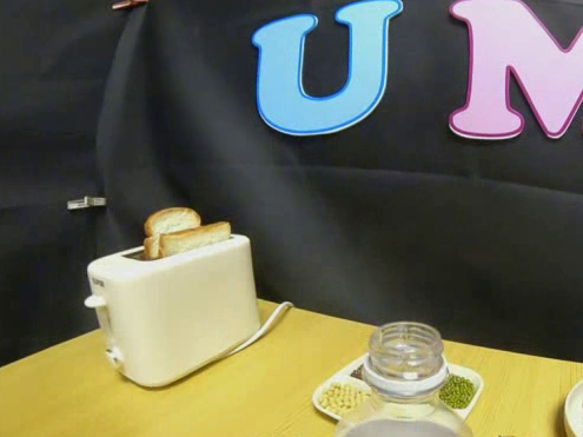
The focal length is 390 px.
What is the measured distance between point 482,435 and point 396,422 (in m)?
0.239

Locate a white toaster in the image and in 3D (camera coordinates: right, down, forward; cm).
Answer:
(176, 310), at (-13.7, 11.1, 41.9)

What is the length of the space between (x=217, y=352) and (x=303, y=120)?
458 millimetres

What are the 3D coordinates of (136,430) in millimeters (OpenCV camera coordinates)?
(-181, 229, 321)

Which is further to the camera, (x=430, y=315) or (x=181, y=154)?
(x=181, y=154)

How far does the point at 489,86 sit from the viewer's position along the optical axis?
19.16 inches

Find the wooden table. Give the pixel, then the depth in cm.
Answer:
(113, 426), 32.6 cm

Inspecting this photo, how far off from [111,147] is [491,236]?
1016mm

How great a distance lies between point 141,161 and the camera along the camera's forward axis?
0.977 meters

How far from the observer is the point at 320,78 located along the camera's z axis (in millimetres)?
651

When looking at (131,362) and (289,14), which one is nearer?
(131,362)

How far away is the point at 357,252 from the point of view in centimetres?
63.1

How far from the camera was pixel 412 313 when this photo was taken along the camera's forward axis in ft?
1.904

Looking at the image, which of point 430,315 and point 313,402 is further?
point 430,315

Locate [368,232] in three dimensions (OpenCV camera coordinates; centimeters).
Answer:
(12.3, 2.6, 61.7)

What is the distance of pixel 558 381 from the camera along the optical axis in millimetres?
316

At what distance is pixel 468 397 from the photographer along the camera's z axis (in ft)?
1.027

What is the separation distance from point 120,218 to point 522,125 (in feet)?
3.306

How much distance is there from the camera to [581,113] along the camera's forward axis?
0.411 m
